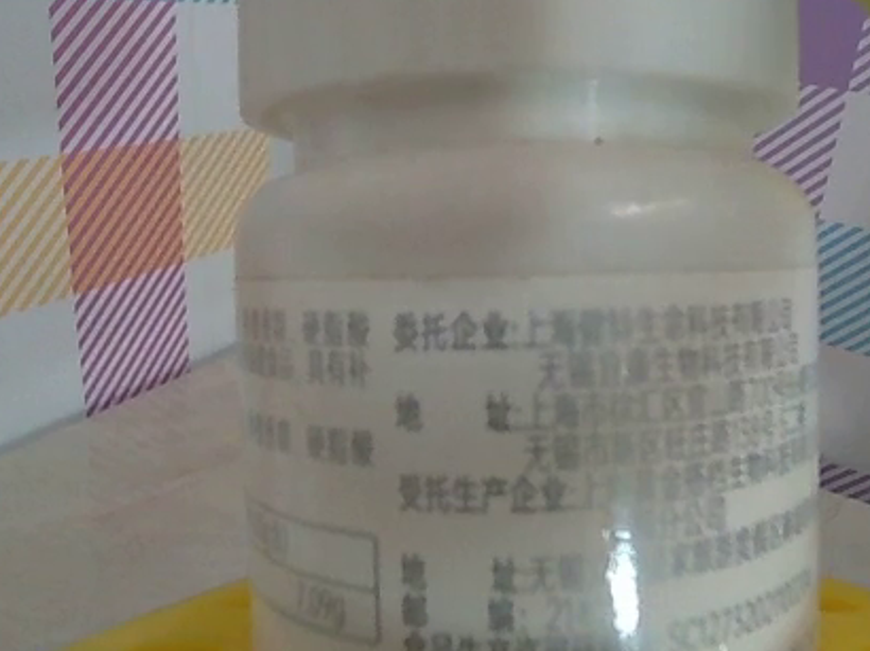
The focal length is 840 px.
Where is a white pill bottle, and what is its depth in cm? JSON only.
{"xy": [529, 291], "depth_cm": 4.9}
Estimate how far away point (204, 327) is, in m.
0.62
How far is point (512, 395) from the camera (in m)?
0.05
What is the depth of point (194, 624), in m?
0.07
